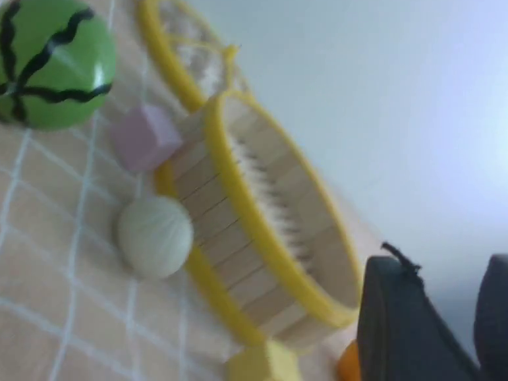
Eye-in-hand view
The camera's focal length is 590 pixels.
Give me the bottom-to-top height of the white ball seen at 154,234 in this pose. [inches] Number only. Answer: 1.4
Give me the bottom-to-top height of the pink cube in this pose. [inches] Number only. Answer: 1.4
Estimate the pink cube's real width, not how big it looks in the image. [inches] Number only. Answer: 1.9
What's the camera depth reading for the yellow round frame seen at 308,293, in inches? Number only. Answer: 16.5
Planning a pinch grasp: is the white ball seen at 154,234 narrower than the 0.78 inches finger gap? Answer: No
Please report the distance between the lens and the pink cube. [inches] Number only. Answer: 16.6
